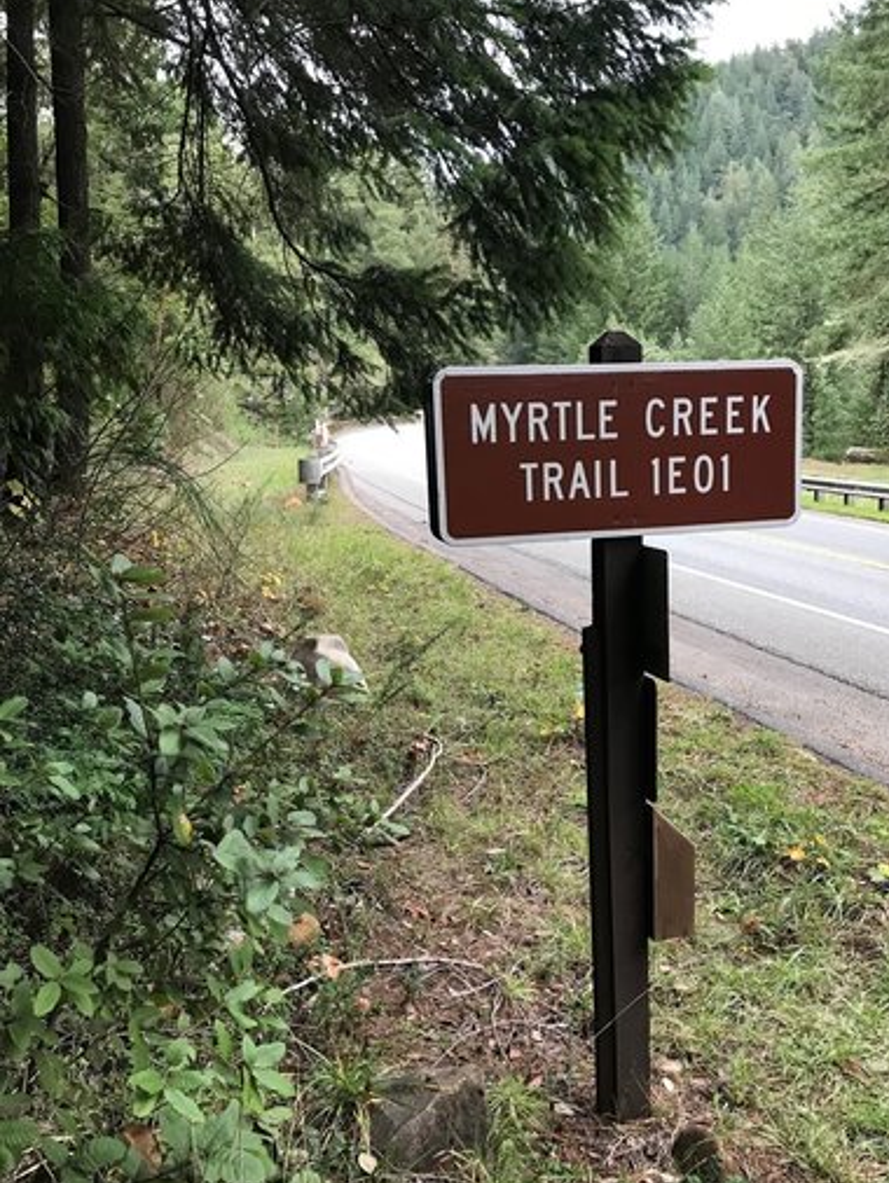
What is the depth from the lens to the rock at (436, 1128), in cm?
242.8
